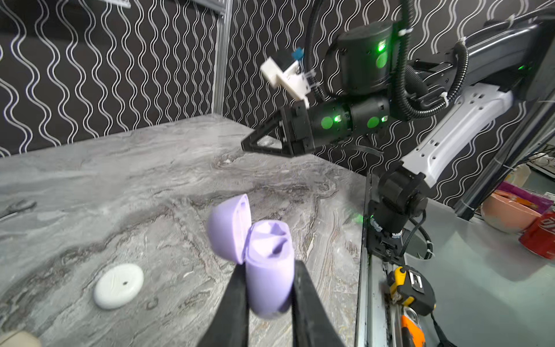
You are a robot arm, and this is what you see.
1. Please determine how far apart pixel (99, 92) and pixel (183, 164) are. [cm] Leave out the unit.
30.6
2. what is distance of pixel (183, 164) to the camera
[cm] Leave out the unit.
51.5
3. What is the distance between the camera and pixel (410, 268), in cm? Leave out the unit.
33.6
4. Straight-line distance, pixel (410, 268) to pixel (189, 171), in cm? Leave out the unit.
50.0
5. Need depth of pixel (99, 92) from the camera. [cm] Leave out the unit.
53.4
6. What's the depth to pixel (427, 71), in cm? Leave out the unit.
26.8
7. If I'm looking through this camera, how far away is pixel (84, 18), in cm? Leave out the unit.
46.2
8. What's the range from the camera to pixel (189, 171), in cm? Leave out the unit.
49.5
